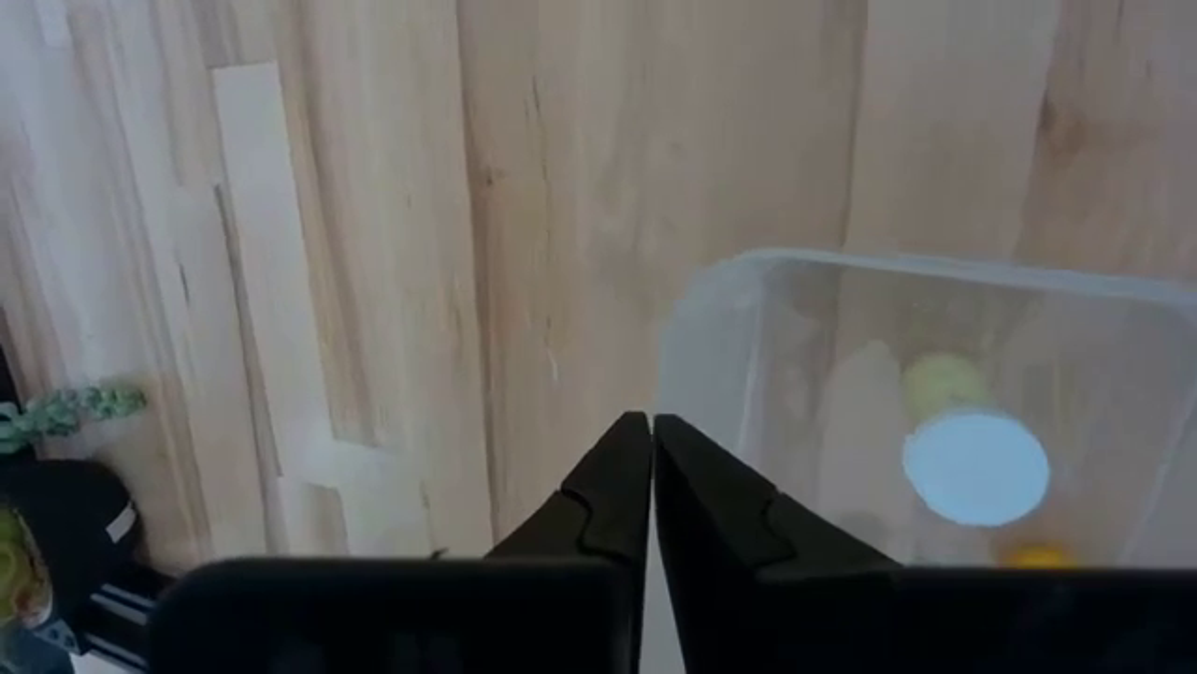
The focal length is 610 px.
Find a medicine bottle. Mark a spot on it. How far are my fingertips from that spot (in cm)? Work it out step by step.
Where the fingertips would meet: pixel (658, 449), depth ≈ 11.0 cm
Medicine bottle: pixel (973, 465), depth ≈ 13.4 cm
Ahead = object depth − fingertip depth = 13.4 − 11.0 = 2.4 cm
Right of the fingertips ≈ 7.3 cm
Down from the fingertips ≈ 0.8 cm
Distance = √(ahead² + right² + down²) = √(2.4² + 7.3² + 0.8²) = 7.7 cm
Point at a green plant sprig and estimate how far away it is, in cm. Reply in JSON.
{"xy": [57, 412], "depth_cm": 37.1}
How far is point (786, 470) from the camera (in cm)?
22.0
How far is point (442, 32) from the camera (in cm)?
22.6
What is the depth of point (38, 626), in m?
0.348
